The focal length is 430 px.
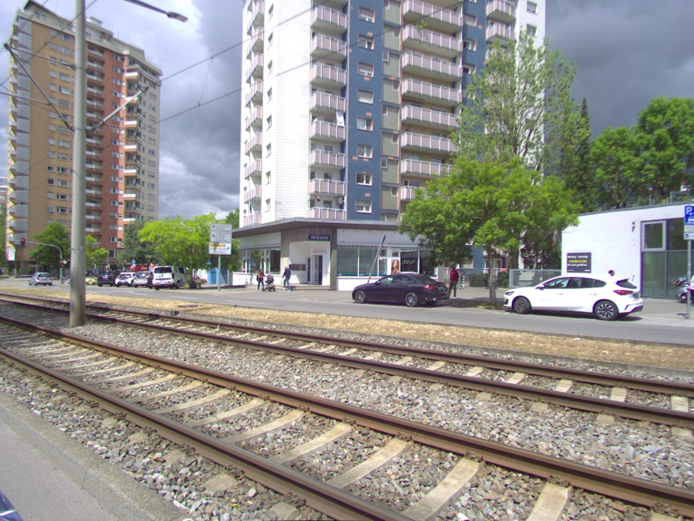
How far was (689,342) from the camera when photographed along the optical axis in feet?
32.7

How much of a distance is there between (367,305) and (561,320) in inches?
342

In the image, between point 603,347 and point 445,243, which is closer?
point 603,347

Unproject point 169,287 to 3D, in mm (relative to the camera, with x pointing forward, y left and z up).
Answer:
(34745, 14691, -2182)

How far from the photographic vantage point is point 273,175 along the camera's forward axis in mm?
42025

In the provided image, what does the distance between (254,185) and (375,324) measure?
3895cm

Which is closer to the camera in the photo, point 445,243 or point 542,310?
point 542,310

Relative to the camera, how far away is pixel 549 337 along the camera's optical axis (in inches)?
399

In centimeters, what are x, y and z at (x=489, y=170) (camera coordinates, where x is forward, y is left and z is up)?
(1779, -566, 349)

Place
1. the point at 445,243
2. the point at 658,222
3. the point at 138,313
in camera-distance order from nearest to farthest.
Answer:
the point at 138,313, the point at 445,243, the point at 658,222

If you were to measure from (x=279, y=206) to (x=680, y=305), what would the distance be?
31.0 m

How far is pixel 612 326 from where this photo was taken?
1323 cm

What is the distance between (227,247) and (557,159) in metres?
27.5

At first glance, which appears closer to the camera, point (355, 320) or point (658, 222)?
point (355, 320)

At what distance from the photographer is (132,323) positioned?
13.5 m

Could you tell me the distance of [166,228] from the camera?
34.6 metres

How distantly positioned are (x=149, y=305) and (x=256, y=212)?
30.8 metres

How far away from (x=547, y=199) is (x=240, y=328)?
40.9 feet

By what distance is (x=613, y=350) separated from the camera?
27.4 feet

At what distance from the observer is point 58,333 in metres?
10.4

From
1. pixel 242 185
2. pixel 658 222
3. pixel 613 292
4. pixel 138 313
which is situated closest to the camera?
pixel 613 292

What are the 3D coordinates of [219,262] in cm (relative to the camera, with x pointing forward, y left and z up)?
(3480, 1051, -15)

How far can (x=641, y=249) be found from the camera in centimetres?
2533
